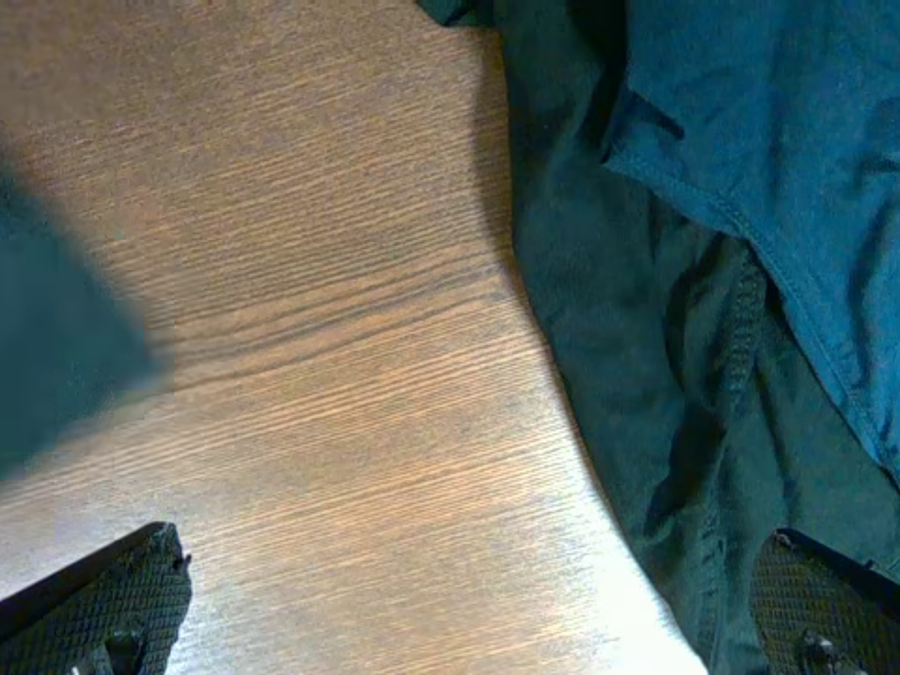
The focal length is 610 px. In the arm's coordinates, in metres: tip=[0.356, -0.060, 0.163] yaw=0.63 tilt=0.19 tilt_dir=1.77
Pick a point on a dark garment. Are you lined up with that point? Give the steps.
Dark garment: pixel (662, 375)
Where the gripper would land: (439, 314)
Error right in the image: about 0.092 m
Error up in the image: about -0.023 m
Image right, in the arm's axes = (cos(yaw), sin(yaw)) = (cos(0.63), sin(0.63)) = (0.808, 0.589)
Image up, in the arm's axes = (-sin(yaw), cos(yaw)) = (-0.589, 0.808)
Move = error right * image right + error up * image up = 0.092 * (0.808, 0.589) + (-0.023) * (-0.589, 0.808) = (0.088, 0.036) m
New position = tip + move = (0.356, -0.060) + (0.088, 0.036) = (0.444, -0.024) m
Length of the move = sqrt(0.088^2 + 0.036^2) = 0.095 m
Lined up (within 0.02 m)? 0.095 >= 0.02, so no
